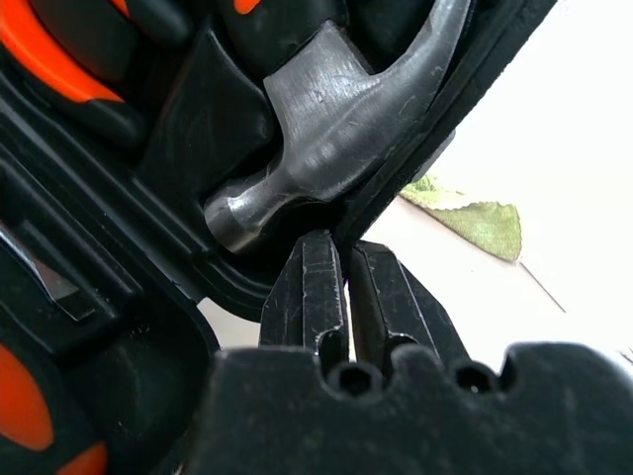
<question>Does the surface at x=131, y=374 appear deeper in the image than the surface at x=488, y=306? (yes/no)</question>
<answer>No.</answer>
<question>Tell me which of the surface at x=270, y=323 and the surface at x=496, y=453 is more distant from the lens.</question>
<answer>The surface at x=270, y=323.</answer>
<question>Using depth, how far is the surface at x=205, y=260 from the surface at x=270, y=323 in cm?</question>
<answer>7.8 cm.</answer>
